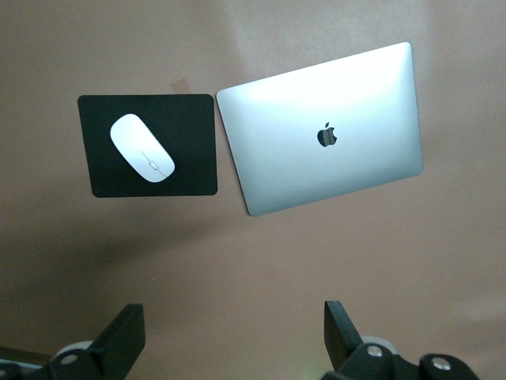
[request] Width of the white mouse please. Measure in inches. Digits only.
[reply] 2.2
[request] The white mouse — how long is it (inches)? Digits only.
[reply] 4.4
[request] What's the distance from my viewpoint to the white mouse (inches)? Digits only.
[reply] 18.2
